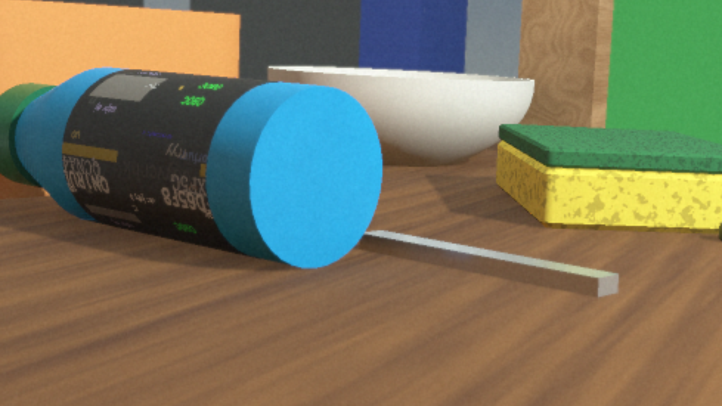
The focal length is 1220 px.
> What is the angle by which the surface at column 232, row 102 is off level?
approx. 39°
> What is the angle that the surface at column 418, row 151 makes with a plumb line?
approx. 56°
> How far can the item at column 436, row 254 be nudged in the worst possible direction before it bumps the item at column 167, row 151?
approx. 0.011 m
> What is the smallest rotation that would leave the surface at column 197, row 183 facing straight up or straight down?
approx. 85°
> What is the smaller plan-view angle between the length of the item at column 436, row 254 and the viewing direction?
approx. 46°
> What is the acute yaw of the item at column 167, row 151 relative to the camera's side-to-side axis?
approx. 44°
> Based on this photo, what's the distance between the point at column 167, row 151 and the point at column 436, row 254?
approx. 0.069 m
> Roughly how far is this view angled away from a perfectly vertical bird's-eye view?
approx. 82°
